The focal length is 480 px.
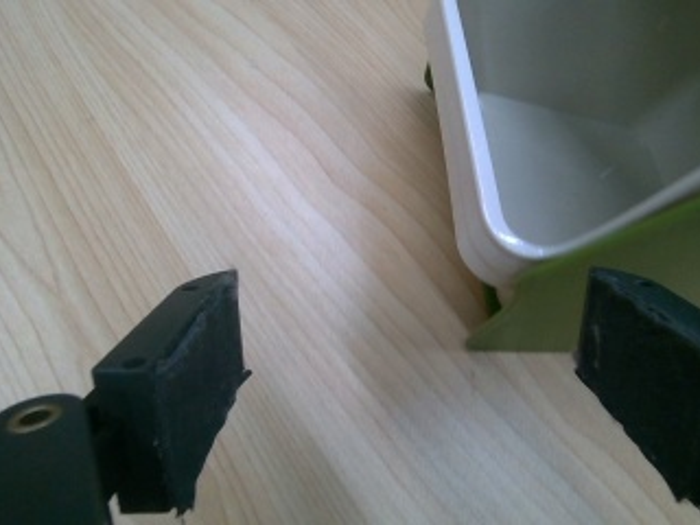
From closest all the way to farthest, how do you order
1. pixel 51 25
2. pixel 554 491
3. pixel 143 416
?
1. pixel 143 416
2. pixel 554 491
3. pixel 51 25

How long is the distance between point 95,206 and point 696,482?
0.18 metres

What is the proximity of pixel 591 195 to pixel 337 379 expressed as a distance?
0.516 ft

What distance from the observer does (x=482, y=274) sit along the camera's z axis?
5.47 inches

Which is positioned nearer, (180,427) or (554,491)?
(180,427)

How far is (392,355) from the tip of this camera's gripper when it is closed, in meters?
0.07

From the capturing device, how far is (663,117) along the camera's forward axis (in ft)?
0.80

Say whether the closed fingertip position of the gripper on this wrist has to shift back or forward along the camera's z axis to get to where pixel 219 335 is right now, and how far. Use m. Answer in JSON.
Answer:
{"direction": "back", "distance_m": 0.027}

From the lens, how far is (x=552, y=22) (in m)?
0.22

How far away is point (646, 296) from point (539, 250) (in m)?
0.05

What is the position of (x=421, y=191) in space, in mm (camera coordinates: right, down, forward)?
(32, -32, 212)

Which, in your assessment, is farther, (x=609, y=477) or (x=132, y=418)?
(x=609, y=477)

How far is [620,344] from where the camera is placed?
80 millimetres

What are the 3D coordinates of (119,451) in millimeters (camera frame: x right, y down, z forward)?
(-30, 25, 64)

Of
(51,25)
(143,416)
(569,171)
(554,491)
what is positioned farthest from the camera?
(569,171)

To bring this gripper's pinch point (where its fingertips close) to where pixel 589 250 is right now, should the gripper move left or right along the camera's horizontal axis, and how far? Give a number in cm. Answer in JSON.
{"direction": "right", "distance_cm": 3.6}

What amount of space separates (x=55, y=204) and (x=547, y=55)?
223 mm

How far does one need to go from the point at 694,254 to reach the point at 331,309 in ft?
0.37

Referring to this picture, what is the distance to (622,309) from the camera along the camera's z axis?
80 mm

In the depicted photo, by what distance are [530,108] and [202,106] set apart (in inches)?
6.43

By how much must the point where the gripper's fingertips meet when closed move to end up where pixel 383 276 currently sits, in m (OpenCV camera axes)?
(0.000, -0.001, 0.075)

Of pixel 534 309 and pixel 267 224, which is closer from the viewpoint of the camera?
pixel 534 309

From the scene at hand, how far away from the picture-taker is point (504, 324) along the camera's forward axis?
15.7 cm

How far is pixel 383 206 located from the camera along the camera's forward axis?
202mm

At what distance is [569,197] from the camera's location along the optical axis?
0.735 feet

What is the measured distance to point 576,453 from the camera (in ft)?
0.57

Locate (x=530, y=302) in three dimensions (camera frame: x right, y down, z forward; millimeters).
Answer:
(53, 12, 138)
